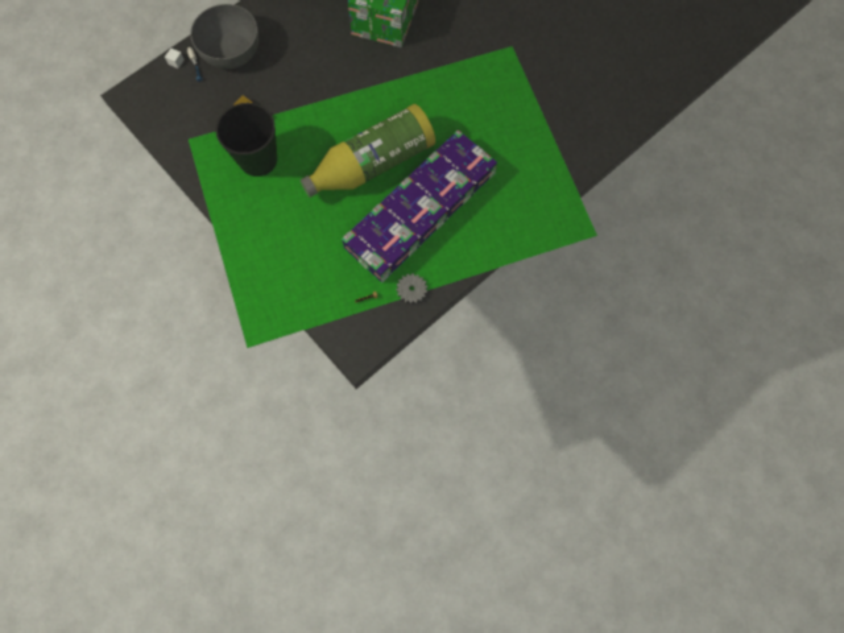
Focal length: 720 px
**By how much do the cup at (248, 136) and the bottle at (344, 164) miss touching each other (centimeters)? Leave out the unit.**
5.7

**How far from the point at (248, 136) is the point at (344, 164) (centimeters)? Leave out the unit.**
17.8

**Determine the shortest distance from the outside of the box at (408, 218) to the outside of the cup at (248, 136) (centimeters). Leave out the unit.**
16.9

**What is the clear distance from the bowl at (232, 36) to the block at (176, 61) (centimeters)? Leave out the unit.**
2.9

